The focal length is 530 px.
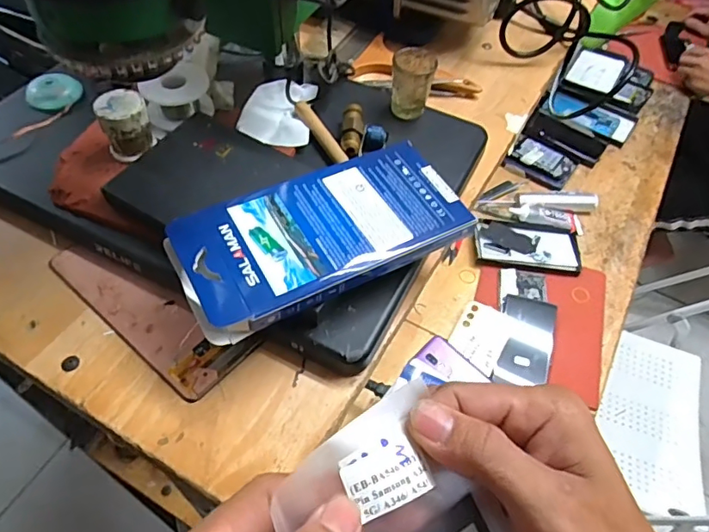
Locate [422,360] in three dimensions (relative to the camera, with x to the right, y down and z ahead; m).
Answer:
(0.099, 0.136, 0.760)

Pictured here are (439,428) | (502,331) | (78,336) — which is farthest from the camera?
(502,331)

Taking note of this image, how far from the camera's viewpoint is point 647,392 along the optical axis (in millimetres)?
1062

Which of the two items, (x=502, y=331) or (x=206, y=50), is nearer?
(x=206, y=50)

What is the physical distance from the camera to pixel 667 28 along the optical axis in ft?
4.029

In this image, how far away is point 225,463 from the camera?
0.300 meters

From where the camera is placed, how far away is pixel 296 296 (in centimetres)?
30.5

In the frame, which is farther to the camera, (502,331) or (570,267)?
(570,267)

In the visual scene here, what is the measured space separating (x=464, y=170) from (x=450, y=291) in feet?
1.477

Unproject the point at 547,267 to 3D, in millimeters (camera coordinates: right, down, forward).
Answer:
(317, 2, 863)

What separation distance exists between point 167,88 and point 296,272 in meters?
0.207

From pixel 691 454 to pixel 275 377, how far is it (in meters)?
0.995

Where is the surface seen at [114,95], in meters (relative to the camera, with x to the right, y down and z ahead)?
(-0.174, -0.124, 0.380)

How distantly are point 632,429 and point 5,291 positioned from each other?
1068 mm

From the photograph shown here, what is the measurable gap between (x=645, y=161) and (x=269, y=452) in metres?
0.983

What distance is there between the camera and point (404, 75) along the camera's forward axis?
1.384 ft

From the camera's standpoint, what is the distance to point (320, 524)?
18.4 centimetres

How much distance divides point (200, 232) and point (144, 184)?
76 mm

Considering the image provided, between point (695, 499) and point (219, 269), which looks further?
point (695, 499)

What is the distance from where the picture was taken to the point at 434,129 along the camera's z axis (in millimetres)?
450

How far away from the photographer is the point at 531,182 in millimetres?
976

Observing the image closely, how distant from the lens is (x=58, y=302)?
355 mm

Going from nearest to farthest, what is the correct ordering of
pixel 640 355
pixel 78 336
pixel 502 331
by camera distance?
pixel 78 336 → pixel 502 331 → pixel 640 355
